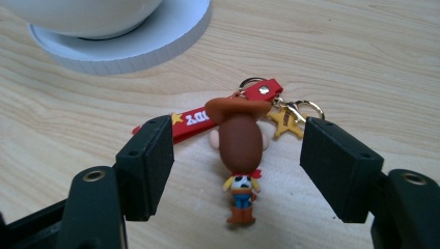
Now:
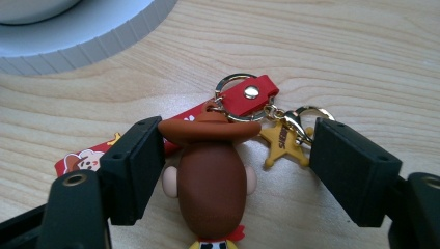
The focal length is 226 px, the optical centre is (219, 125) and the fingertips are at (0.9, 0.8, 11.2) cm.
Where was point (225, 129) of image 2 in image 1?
[250, 103]
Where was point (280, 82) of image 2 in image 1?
[283, 85]
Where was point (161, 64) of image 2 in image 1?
[198, 70]
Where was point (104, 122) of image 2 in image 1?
[159, 108]
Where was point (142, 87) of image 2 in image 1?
[185, 85]
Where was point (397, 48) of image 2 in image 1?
[366, 64]
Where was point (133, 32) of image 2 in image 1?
[178, 48]
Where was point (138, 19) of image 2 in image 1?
[183, 38]
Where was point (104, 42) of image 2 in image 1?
[159, 53]
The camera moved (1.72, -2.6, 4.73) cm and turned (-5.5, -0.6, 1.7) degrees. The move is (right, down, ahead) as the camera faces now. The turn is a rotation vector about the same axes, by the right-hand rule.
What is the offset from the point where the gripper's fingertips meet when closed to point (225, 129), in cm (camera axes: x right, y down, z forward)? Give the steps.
Match in image 1: (250, 103)
Lens distortion: small
Without the rotation = (250, 103) rotated by (5.5, 0.6, -1.7) degrees = (252, 80)
Disparity in y = 80 - 129 = -49 px
Pixels from centre = 80 - 125 = -45 px
Depth = (focal length · move down - pixels from centre · move ahead) / disparity = (226 · (-2.6) - (-45) · 4.73) / (-49) = (-587.6 - (-212.85)) / (-49) = -374.75 / (-49) = 7.6 cm
Right of the camera = (x - centre x) · depth / focal length = (225 - 219) · 7.6 / 226 = 0.2 cm
Down from the camera = (y - centre y) · depth / focal length = (129 - 125) · 7.6 / 226 = 0.1 cm
From the fingertips = (right, down, depth) - fingertips = (0.2, 0.1, 7.6) - (0.9, 0.8, 11.2) = (-0.7, -0.7, -3.6) cm
Would the fingertips close on that exact spot? maybe
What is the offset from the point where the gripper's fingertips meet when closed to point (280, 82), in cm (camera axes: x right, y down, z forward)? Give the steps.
Match in image 1: (283, 85)
Lens distortion: small
Without the rotation = (283, 85) rotated by (5.5, 0.6, -1.7) degrees = (285, 60)
Disparity in y = 60 - 82 = -22 px
Pixels from centre = 60 - 125 = -65 px
Depth = (focal length · move down - pixels from centre · move ahead) / disparity = (226 · (-2.6) - (-65) · 4.73) / (-22) = (-587.6 - (-307.45)) / (-22) = -280.15 / (-22) = 12.7 cm
Right of the camera = (x - centre x) · depth / focal length = (280 - 219) · 12.7 / 226 = 3.4 cm
Down from the camera = (y - centre y) · depth / focal length = (82 - 125) · 12.7 / 226 = -2.4 cm
From the fingertips = (right, down, depth) - fingertips = (3.4, -2.4, 12.7) - (0.9, 0.8, 11.2) = (2.5, -3.2, 1.5) cm
Would the fingertips close on that exact spot? no
